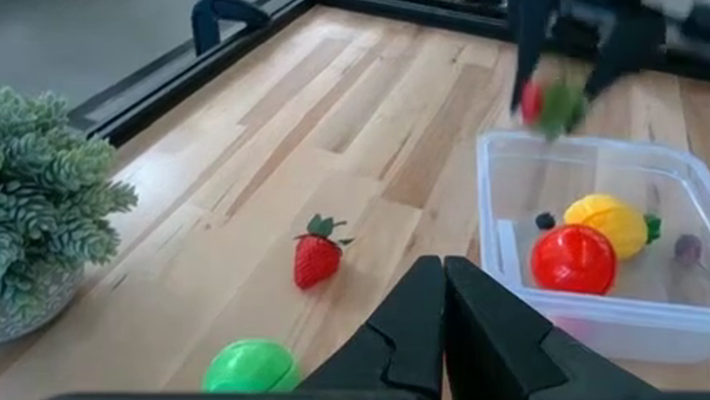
1. How far away from the viewer does the spot at x=78, y=81 sit? (Unit: mm) Just the number.
2408
2. Report the depth difference of the spot at x=32, y=36 with respect to the spot at x=46, y=350. (Unit: mm) Just the number.
2408
3. Figure out whether the spot at x=34, y=19 or the spot at x=464, y=224 is nearer the camera.
spot at x=464, y=224
4. what is distance of the spot at x=294, y=115 to the camera
(Unit: mm) Just the number.
549
